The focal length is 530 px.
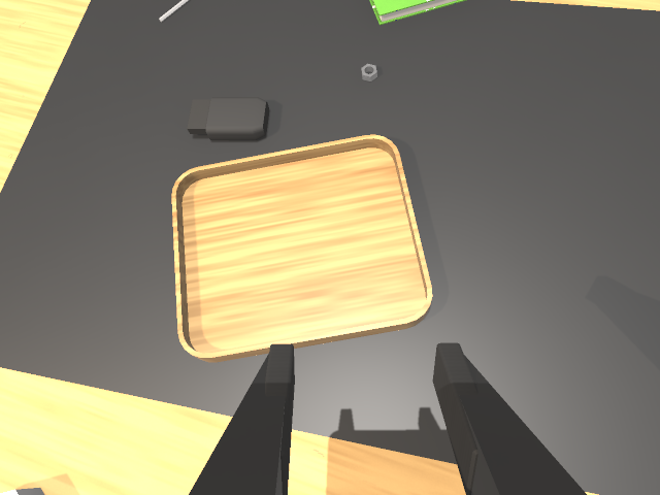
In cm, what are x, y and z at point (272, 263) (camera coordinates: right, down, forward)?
(-3.3, 0.9, 30.2)

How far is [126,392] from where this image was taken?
0.286m

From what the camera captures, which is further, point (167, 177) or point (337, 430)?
point (167, 177)

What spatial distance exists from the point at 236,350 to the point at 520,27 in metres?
0.278

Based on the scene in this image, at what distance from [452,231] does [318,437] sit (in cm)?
13.5

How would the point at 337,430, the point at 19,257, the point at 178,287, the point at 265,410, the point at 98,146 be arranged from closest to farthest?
the point at 265,410 → the point at 337,430 → the point at 178,287 → the point at 19,257 → the point at 98,146

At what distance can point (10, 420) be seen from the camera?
0.287 metres

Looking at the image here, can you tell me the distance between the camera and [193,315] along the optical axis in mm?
295

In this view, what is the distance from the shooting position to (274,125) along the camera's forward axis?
341 millimetres

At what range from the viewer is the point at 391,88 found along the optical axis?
0.343m

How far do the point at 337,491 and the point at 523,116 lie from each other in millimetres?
242

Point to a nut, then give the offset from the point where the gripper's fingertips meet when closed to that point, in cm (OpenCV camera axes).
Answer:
(369, 69), offset (1.8, -14.4, 22.8)

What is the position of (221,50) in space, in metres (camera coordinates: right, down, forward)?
(-0.076, -0.139, 0.369)

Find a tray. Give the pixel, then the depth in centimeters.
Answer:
(296, 250), 30.4 centimeters

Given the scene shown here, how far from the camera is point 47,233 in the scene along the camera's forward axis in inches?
12.89

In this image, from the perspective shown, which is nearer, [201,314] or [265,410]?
[265,410]

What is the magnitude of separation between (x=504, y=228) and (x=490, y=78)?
0.105 meters

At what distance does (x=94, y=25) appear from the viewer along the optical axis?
39.0 centimetres

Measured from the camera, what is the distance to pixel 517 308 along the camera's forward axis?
0.925ft
